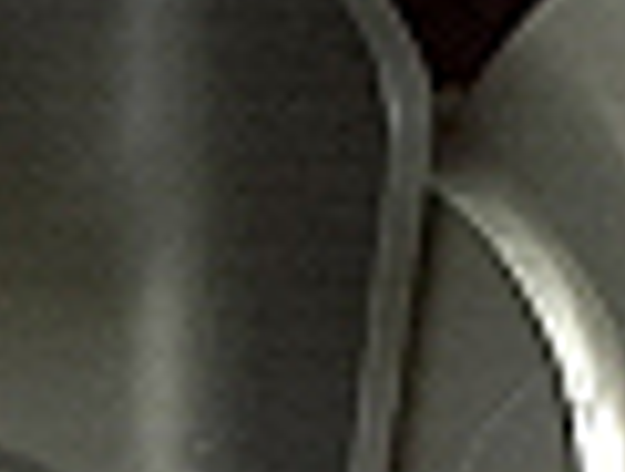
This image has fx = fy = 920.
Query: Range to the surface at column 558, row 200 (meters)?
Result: 0.177 meters
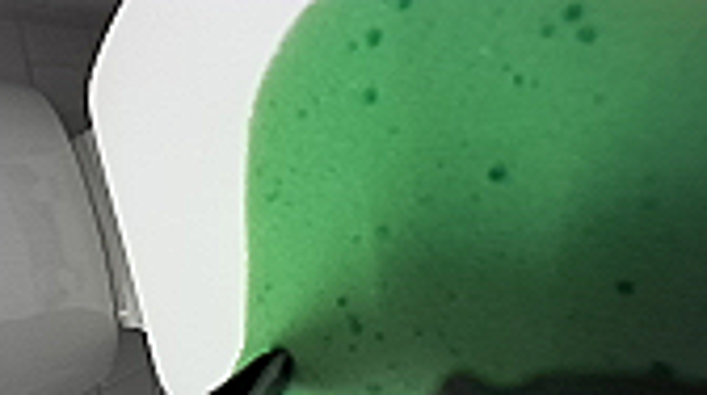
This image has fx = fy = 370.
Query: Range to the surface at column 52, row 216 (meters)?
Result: 0.322 meters
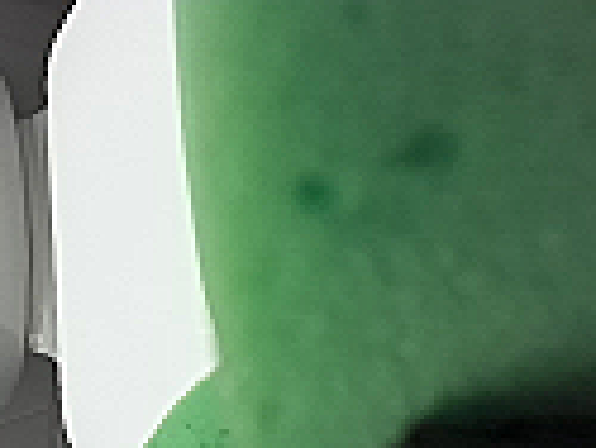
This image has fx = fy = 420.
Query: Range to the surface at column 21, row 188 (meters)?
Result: 0.295 meters
